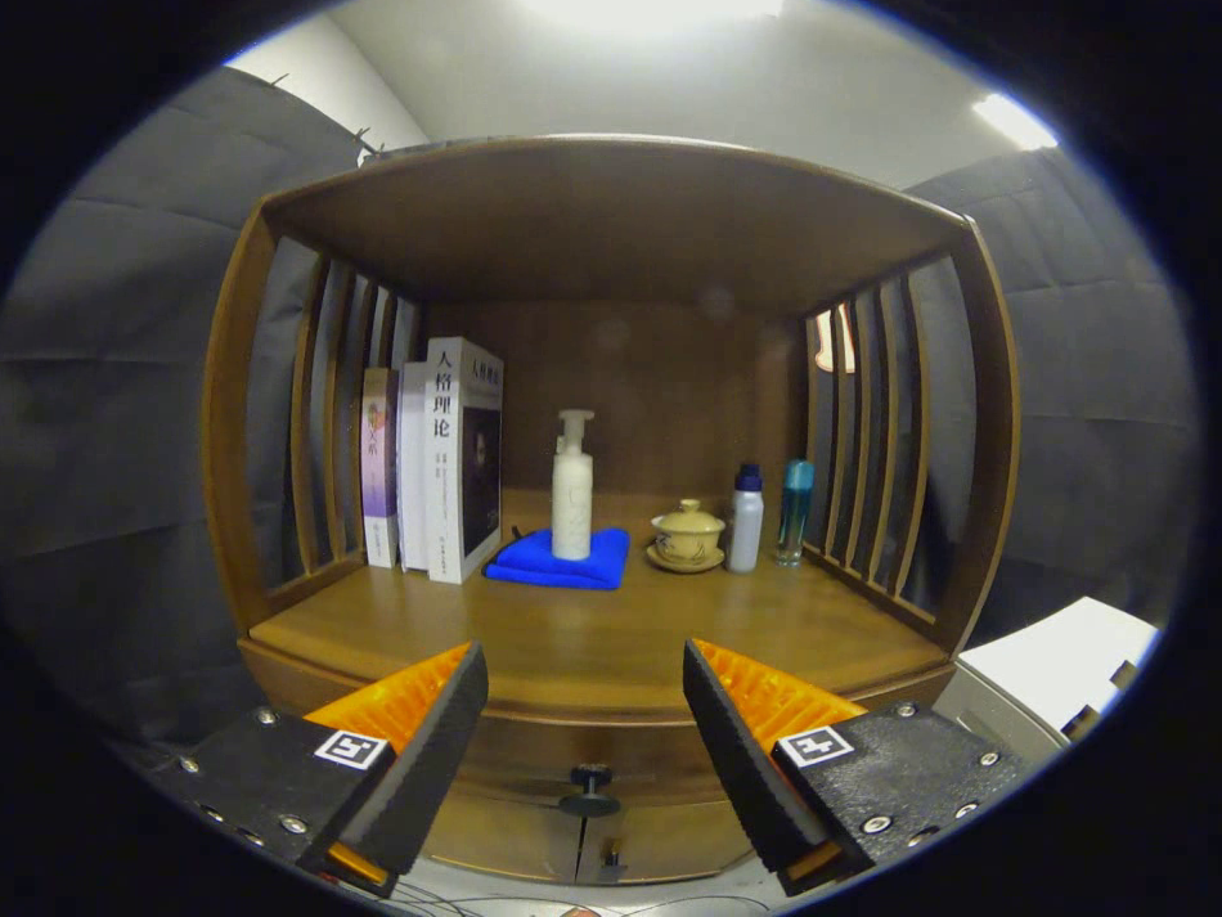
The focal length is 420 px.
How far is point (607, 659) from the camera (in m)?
0.263
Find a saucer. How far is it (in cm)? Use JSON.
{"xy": [715, 558], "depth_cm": 42.9}
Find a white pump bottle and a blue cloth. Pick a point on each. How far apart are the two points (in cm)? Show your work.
White pump bottle: pixel (573, 464), depth ≈ 43.0 cm
Blue cloth: pixel (526, 565), depth ≈ 40.5 cm
Gap in the image plane ≈ 12.3 cm
Depth gap = 43.0 - 40.5 = 2.5 cm
Distance = sqrt(gap in the image plane^2 + depth gap^2) = sqrt(12.3^2 + 2.5^2) = 12.6 cm
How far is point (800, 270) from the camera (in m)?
0.327
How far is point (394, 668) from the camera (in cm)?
22.9
